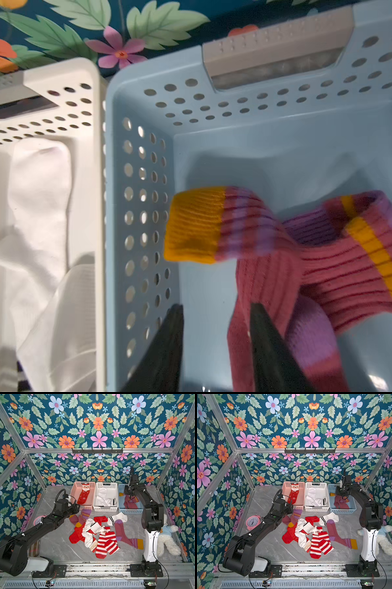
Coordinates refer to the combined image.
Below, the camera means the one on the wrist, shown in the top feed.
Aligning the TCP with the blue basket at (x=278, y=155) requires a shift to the right.
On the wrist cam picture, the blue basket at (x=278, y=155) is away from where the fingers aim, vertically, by 0.03 metres up.
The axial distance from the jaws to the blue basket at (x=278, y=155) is 0.12 metres.
